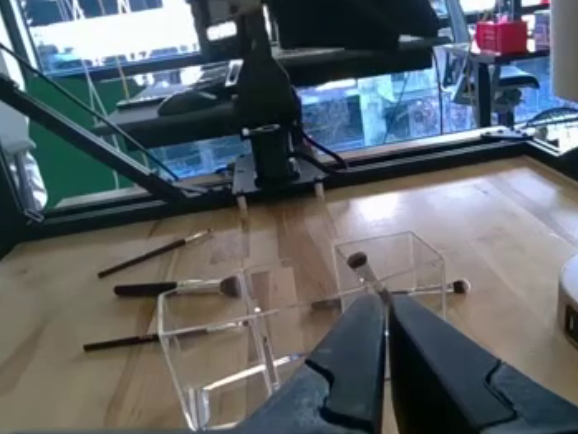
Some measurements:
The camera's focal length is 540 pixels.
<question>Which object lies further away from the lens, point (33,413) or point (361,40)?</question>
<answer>Point (33,413).</answer>
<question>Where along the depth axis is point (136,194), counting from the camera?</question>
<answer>~80.5cm.</answer>
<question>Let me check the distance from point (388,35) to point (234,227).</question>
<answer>~39.3cm.</answer>
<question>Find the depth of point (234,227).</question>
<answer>~67.9cm.</answer>
